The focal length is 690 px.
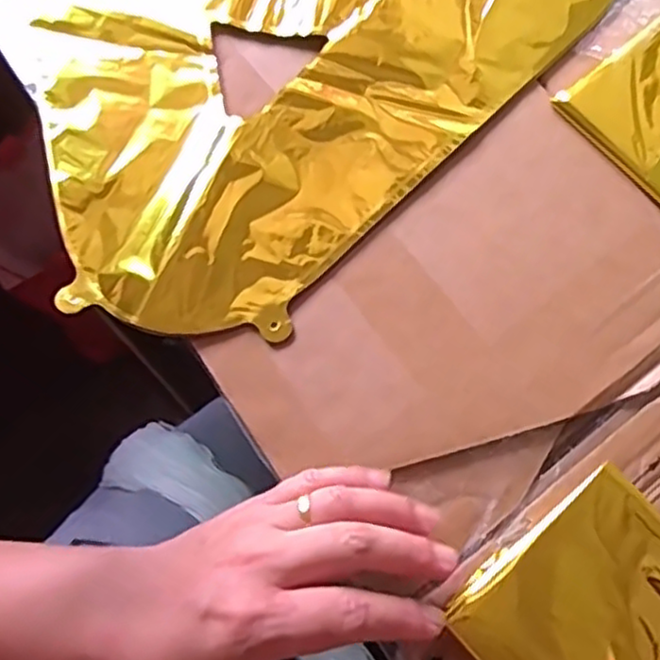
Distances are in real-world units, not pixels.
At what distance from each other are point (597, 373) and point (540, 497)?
6.9 centimetres

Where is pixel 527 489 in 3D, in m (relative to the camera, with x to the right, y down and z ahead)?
(0.096, 0.077, 0.334)

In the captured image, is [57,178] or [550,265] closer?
[550,265]

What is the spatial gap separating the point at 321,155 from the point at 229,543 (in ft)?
0.690

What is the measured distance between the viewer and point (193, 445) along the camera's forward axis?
58.9 centimetres

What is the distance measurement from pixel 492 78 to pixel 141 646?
1.118 feet

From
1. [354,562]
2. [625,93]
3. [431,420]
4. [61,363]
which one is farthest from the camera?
[61,363]

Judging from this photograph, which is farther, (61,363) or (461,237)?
(61,363)

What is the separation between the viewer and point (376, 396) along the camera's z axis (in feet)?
1.140

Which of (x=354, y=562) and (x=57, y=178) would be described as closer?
(x=354, y=562)

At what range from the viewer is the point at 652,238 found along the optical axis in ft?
1.178

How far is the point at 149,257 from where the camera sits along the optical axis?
1.226ft

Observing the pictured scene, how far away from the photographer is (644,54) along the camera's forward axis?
39.3 centimetres

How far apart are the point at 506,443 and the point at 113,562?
18.3 centimetres

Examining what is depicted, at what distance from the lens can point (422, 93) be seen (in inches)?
15.85

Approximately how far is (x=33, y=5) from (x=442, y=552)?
41.2cm

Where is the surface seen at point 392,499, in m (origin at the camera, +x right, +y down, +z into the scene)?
(0.028, 0.073, 0.307)

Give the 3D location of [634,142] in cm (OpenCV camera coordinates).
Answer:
(17.4, -10.7, 37.4)

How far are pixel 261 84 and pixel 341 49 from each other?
53 mm

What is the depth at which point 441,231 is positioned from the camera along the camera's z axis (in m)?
0.372

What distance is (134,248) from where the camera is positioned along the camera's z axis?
37.8cm

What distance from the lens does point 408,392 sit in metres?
0.347

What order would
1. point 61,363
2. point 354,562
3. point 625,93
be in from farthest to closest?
point 61,363 → point 625,93 → point 354,562
